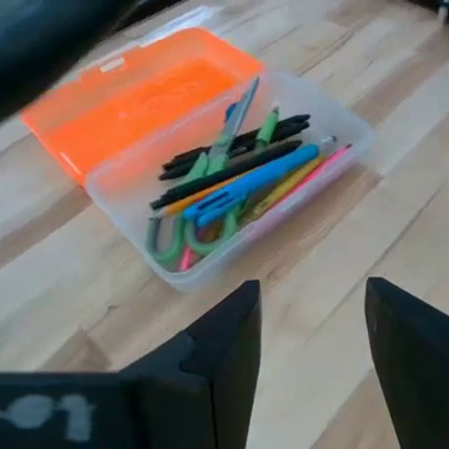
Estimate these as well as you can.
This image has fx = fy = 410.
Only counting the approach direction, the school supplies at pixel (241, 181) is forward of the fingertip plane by 205 mm.
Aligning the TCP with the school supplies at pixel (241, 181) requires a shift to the left.
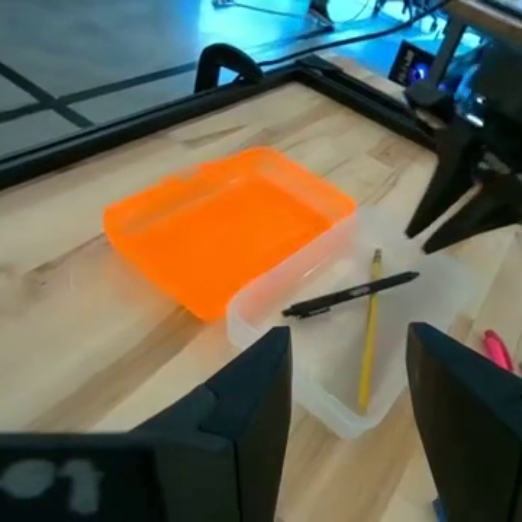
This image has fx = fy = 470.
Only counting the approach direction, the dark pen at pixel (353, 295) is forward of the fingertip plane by 284 mm.
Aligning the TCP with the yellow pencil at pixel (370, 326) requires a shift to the right.
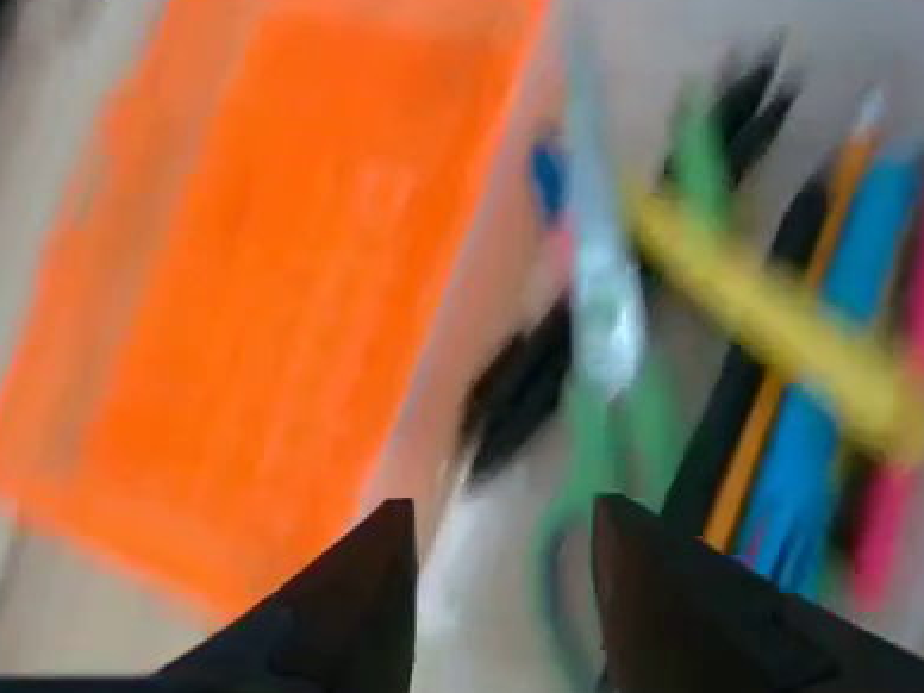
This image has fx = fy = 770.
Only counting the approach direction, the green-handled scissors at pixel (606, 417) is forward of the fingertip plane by 87 mm.
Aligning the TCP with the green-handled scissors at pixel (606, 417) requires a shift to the right.
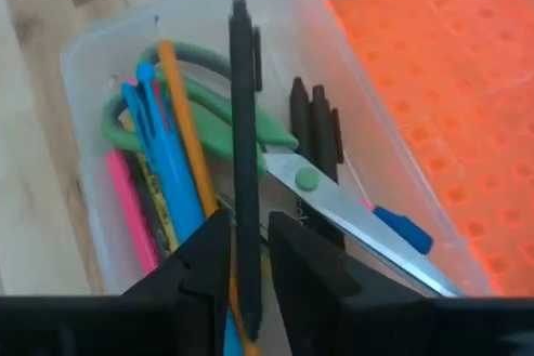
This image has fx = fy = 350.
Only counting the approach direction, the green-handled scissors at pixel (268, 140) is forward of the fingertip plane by 57 mm.
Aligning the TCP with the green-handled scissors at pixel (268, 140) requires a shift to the right.
